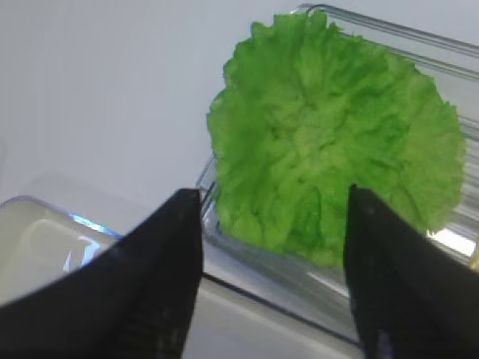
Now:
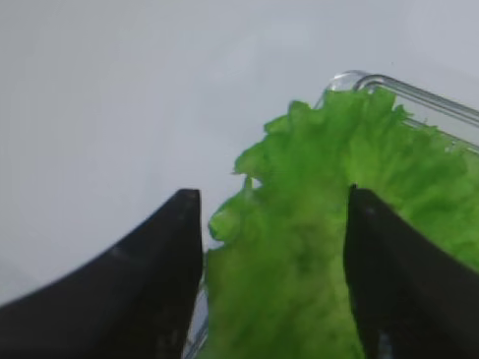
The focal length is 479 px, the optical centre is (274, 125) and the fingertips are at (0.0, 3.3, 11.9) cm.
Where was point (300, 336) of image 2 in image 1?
[277, 180]
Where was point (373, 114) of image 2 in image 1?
[313, 30]
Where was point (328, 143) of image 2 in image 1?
[283, 51]
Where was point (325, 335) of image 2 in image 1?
[294, 180]
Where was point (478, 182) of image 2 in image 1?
[397, 74]
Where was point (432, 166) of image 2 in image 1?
[361, 65]
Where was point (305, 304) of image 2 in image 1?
[279, 158]
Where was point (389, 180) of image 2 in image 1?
[332, 76]
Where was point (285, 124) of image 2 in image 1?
[252, 40]
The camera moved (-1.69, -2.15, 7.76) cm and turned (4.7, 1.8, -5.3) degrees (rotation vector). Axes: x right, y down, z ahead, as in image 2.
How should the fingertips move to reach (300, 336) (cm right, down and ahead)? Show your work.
Same point in image 1: (277, 180)
Lens distortion: small
Without the rotation = (277, 180) rotated by (-4.7, -1.8, 5.3) degrees = (255, 220)
Disparity in y = 220 − 336 = -116 px
Pixels from centre = 220 − 125 = 95 px
Depth = (focal length × move down − pixels from centre × move ahead) ÷ disparity = (479 × (-2.15) − 95 × 7.76) ÷ (-116) = (-1029.85 − 737.2) ÷ (-116) = -1767.05 ÷ (-116) = 15.2 cm
Right of the camera = (x − centre x) × depth ÷ focal length = (300 − 274) × 15.2 ÷ 479 = 0.8 cm
Down from the camera = (y − centre y) × depth ÷ focal length = (336 − 125) × 15.2 ÷ 479 = 6.7 cm
From the fingertips = (right, down, depth) − fingertips = (0.8, 6.7, 15.2) − (0.0, 3.3, 11.9) = (0.8, 3.4, 3.3) cm
Is that point where the fingertips would close? no
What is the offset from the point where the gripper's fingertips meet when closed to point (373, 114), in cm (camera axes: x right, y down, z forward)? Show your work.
Same point in image 1: (313, 30)
Lens distortion: small
Without the rotation = (313, 30) rotated by (-4.7, -1.8, 5.3) degrees = (304, 74)
Disparity in x = 304 − 373 = -69 px
Pixels from centre = 304 − 274 = 30 px
Depth = (focal length × move right − pixels from centre × move ahead) ÷ disparity = (479 × (-1.69) − 30 × 7.76) ÷ (-69) = (-809.51 − 232.8) ÷ (-69) = -1042.31 ÷ (-69) = 15.1 cm
Right of the camera = (x − centre x) × depth ÷ focal length = (373 − 274) × 15.1 ÷ 479 = 3.1 cm
Down from the camera = (y − centre y) × depth ÷ focal length = (114 − 125) × 15.1 ÷ 479 = -0.3 cm
From the fingertips = (right, down, depth) − fingertips = (3.1, -0.3, 15.1) − (0.0, 3.3, 11.9) = (3.1, -3.6, 3.2) cm
Is that point where the fingertips would close? no
